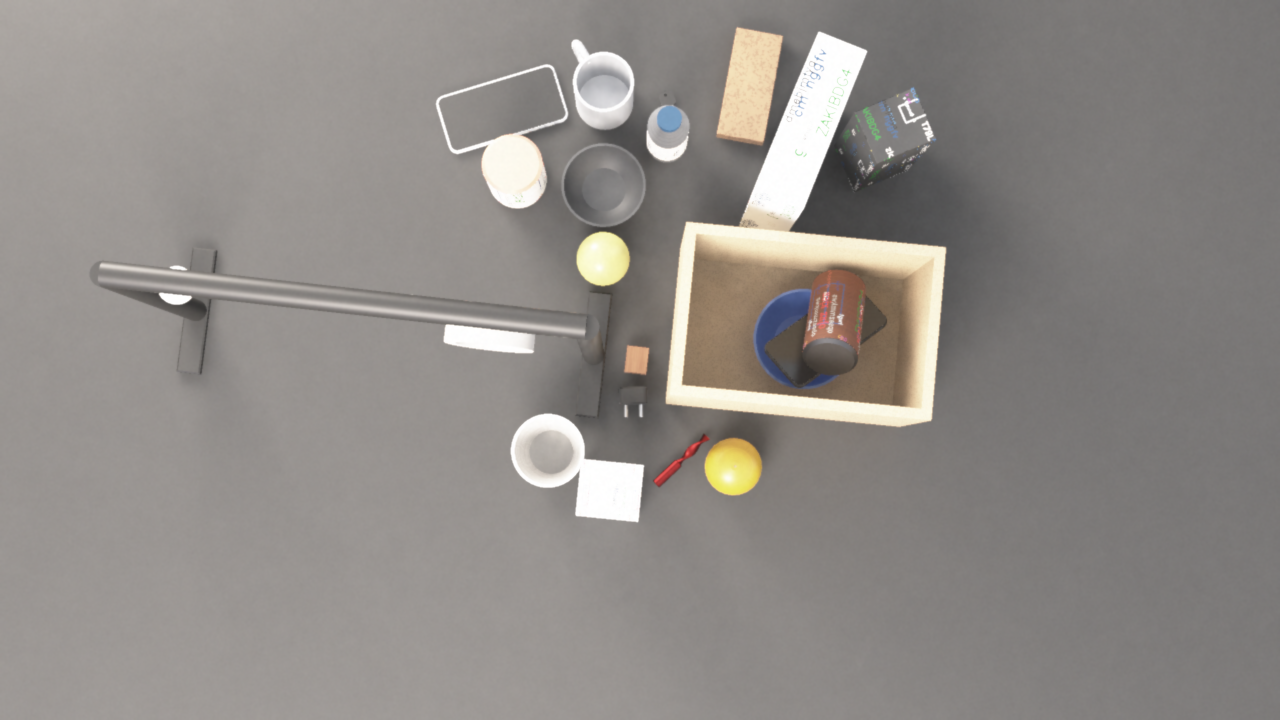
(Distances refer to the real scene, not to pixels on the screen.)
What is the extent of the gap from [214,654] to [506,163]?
0.719m

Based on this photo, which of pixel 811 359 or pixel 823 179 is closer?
pixel 811 359

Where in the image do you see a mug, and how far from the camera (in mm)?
[602,88], 2131 mm

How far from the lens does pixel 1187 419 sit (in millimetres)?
2109

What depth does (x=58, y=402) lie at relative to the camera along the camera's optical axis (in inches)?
82.69

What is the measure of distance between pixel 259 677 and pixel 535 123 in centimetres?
78.5

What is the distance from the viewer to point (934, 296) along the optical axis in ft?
6.223

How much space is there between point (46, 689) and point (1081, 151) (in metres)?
1.485

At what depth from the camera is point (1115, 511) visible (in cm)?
210.0

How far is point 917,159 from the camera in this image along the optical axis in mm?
2057

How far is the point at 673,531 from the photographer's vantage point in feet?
6.870

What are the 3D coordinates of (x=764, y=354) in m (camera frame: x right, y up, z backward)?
(0.157, 0.007, -2.087)

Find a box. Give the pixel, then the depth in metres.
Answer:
(803, 135), 1.853 metres

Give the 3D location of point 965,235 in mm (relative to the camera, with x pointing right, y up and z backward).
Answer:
(419, 160, -2124)

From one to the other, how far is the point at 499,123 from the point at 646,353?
353 millimetres

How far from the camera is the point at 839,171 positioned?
2.129 meters

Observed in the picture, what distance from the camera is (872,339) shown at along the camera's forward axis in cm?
211.1

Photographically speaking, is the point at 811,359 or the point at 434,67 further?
the point at 434,67
